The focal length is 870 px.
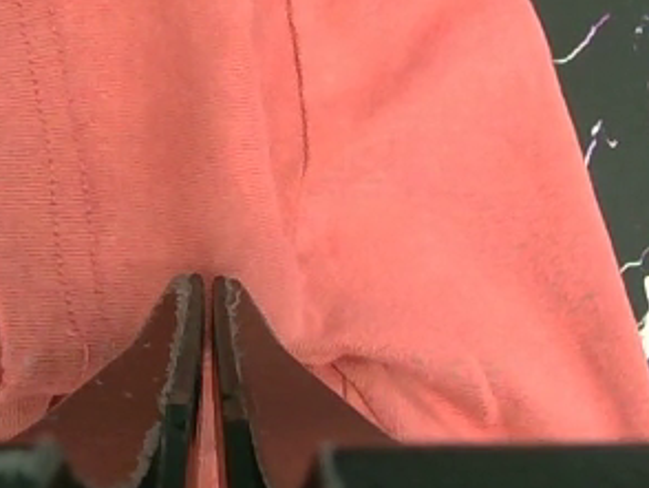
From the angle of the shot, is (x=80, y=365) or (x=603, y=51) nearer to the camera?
(x=80, y=365)

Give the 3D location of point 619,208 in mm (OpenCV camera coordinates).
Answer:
(90, -11, 280)

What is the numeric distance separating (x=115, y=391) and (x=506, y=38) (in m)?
0.161

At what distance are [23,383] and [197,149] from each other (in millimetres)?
51

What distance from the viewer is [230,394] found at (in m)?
0.096

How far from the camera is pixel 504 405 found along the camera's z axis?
21.2 centimetres

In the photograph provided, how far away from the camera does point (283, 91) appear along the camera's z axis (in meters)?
0.191

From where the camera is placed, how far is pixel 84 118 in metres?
0.154

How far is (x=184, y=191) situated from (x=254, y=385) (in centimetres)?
6.7

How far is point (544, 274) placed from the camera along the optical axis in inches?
8.90

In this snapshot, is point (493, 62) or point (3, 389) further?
point (493, 62)

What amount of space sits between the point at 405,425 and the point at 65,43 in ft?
0.361

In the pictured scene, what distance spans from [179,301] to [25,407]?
3.9cm

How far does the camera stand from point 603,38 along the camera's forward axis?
0.288 meters

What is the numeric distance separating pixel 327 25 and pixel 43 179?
0.272 ft

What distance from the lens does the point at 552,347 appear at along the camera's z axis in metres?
0.226

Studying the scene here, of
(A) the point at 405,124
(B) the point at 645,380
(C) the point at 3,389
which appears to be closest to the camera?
(C) the point at 3,389

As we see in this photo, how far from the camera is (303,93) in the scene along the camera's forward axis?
0.633ft

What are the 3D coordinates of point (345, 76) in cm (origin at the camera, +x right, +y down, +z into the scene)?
(0.5, -3.9, 20.0)

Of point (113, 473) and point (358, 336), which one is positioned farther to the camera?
point (358, 336)

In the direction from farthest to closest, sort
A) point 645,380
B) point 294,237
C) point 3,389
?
point 645,380
point 294,237
point 3,389

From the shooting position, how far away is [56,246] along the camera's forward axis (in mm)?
148

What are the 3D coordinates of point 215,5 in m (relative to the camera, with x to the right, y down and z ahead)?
(-0.020, -0.045, 0.158)
